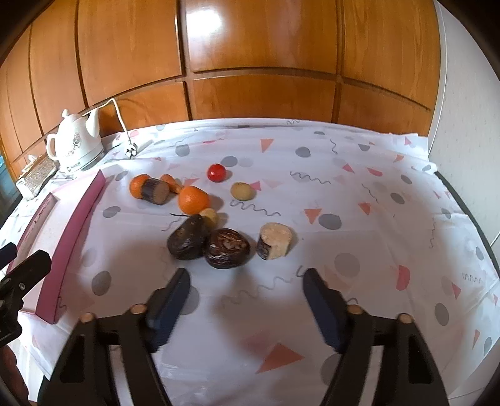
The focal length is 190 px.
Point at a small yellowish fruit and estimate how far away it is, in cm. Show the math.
Location: (241, 191)
Endpoints: (240, 200), (246, 183)
Size in the image = √((246 − 240)² + (200 − 183)²) = 18 px
Actual size ≈ 2.5 cm
Depth = focal length × actual size ÷ size in the image = 190 × 2.5 ÷ 18 = 26.4 cm
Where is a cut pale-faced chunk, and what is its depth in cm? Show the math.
Location: (275, 240)
Endpoints: (271, 259), (279, 223)
Size in the image = √((279 − 271)² + (259 − 223)²) = 37 px
Actual size ≈ 3.7 cm
Depth = focal length × actual size ÷ size in the image = 190 × 3.7 ÷ 37 = 19.0 cm
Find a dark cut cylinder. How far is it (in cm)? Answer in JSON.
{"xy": [154, 190], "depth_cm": 23.1}
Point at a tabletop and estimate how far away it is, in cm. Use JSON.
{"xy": [359, 175], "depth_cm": 29.7}
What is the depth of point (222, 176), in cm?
28.4
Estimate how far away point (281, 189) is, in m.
0.273
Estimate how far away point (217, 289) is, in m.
0.164
